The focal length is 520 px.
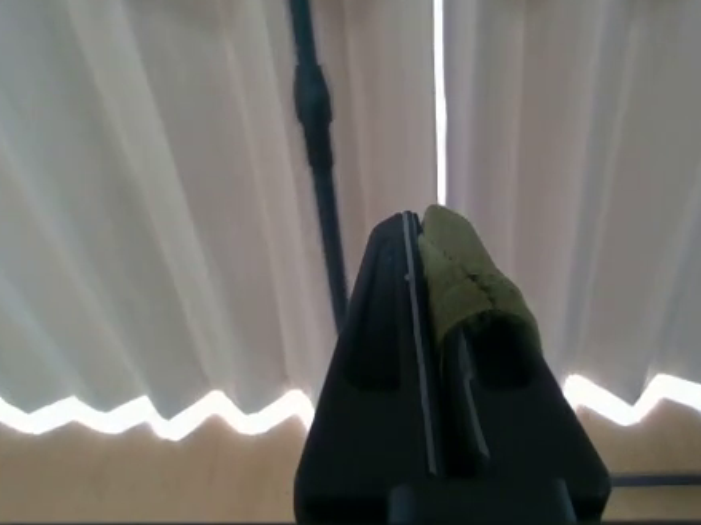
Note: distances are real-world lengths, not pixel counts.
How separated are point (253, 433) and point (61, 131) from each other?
702mm

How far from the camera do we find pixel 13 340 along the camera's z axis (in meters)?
1.07

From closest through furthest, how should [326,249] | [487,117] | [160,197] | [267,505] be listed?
[326,249] < [487,117] < [160,197] < [267,505]

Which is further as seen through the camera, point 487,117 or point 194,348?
point 194,348

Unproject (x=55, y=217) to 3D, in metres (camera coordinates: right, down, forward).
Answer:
(-0.470, -0.073, 0.842)

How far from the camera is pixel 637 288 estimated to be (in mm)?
858

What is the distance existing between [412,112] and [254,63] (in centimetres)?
21.3

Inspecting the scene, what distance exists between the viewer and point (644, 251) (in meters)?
0.81

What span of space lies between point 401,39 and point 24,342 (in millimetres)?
940

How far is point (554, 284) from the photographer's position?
85.7 centimetres

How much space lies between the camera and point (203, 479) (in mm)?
1071

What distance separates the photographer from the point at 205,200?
803mm

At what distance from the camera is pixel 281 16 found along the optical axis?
61.9 centimetres

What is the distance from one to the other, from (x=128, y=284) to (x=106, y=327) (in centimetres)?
11.5

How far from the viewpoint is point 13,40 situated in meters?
0.69

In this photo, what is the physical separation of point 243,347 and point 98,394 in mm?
387

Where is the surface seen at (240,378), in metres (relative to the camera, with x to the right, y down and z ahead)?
(-0.222, 0.231, 1.058)

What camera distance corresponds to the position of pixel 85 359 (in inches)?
42.36

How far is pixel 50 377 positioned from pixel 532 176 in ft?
3.44

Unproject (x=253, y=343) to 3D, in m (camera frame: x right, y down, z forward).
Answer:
(-0.189, 0.154, 1.014)

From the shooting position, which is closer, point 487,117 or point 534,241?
point 487,117

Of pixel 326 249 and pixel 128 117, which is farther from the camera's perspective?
pixel 128 117

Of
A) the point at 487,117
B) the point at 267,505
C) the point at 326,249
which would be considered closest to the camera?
the point at 326,249
